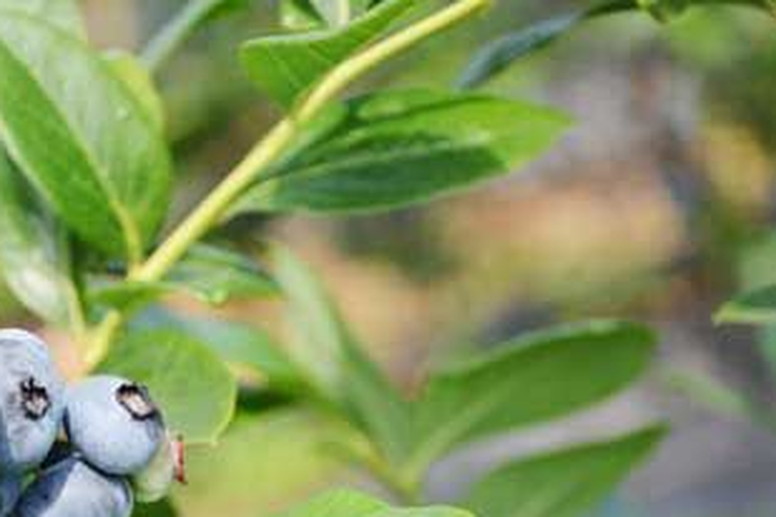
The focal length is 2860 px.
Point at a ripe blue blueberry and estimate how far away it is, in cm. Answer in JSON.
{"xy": [18, 397], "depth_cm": 35.2}
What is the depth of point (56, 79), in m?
0.427
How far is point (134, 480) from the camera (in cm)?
36.9
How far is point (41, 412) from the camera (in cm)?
35.4
